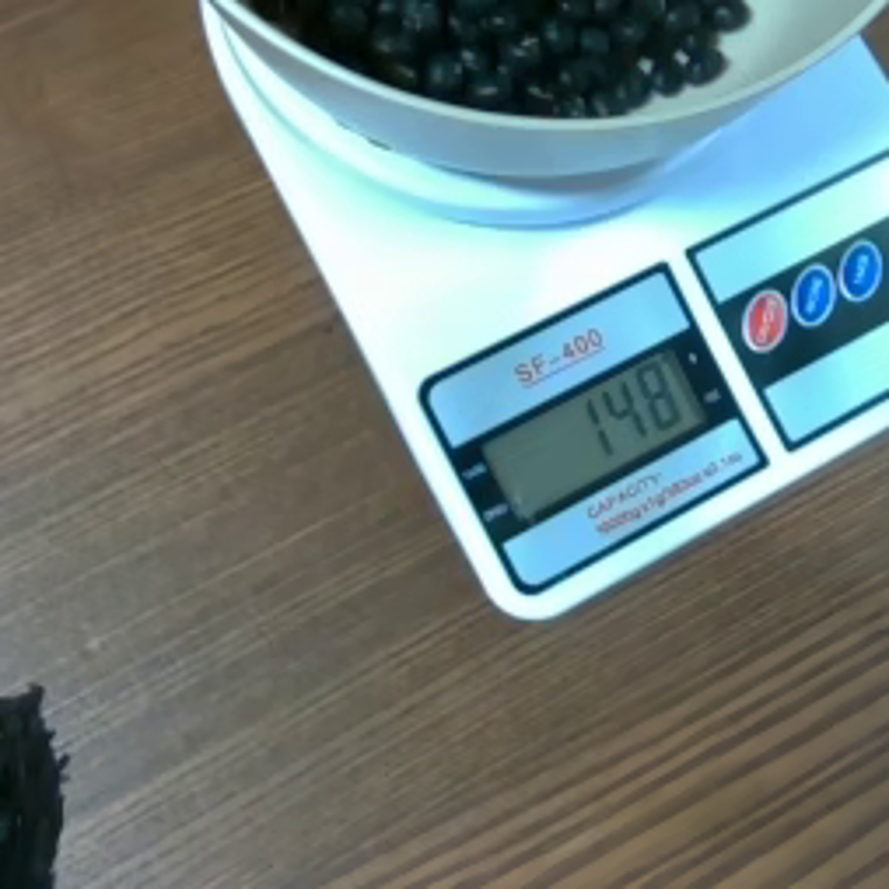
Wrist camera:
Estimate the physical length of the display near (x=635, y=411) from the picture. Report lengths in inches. 2.0
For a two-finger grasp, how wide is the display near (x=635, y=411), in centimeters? 2.0
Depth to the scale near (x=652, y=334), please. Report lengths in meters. 0.275
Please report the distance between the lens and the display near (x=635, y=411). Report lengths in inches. 10.7
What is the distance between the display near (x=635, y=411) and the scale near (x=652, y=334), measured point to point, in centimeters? 1.9
